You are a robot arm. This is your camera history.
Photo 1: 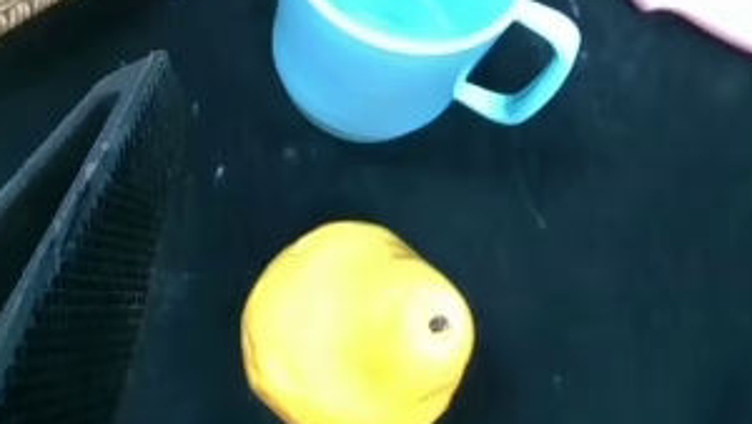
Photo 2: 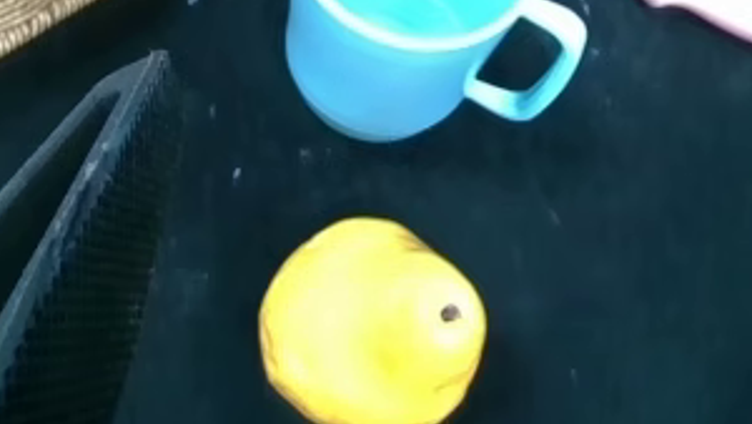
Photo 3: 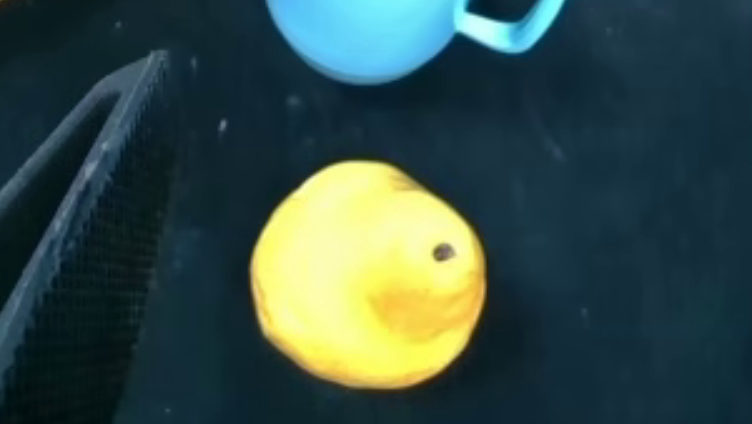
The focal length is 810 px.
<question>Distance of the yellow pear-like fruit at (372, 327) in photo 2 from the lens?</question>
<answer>The depth is 9.2 in.</answer>
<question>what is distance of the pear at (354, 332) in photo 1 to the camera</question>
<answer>I'd say 9.0 in.</answer>
